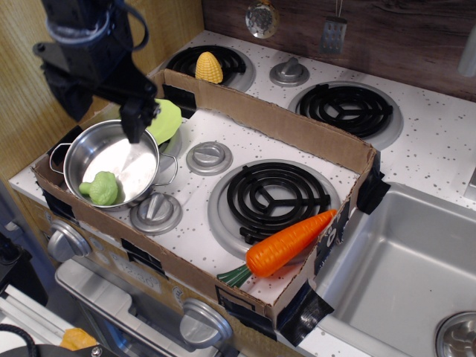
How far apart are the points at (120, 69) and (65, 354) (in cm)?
19.5
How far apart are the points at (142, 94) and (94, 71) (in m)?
0.036
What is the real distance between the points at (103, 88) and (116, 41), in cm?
4.2
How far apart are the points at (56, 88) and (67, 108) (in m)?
0.024
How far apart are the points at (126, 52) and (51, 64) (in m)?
0.056
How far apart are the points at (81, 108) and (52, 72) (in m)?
0.045
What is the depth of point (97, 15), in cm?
28.7
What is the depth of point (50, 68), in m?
0.346
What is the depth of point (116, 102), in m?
0.347
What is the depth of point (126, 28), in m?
0.324
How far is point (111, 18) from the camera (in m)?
0.302
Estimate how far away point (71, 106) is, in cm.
36.8
